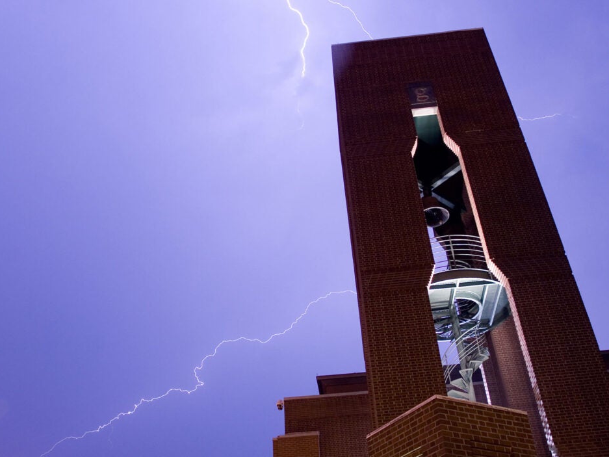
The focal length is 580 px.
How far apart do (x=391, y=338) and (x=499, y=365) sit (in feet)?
20.4

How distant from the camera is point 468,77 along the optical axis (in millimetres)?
16358

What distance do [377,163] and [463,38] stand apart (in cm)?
596

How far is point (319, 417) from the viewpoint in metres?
15.1

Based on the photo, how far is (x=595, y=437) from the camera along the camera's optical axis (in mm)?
10253

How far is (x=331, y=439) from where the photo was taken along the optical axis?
1477 centimetres

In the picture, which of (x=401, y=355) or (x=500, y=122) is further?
(x=500, y=122)

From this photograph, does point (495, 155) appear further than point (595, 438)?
Yes

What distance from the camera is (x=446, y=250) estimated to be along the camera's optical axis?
1492 centimetres

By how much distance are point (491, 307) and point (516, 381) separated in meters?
2.32

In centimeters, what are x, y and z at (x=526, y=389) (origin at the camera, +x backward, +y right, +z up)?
(-1579, 593, -430)

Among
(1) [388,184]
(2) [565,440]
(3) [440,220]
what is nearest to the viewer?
(2) [565,440]

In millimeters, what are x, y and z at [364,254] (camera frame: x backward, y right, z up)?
(-12678, 1295, -564)

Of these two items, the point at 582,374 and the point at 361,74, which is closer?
the point at 582,374

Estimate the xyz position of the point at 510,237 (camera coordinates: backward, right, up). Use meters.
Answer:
(-12.69, 4.44, -0.20)

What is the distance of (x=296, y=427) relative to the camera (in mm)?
15159

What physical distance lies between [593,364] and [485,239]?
321 cm

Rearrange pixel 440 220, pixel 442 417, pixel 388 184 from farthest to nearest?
pixel 440 220 > pixel 388 184 > pixel 442 417

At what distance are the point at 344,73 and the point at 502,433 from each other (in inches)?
542

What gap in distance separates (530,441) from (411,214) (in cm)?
880

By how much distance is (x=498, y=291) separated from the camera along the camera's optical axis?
47.2 feet

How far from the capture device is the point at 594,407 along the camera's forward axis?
10563 millimetres

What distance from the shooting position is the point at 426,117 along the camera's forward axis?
54.4 feet
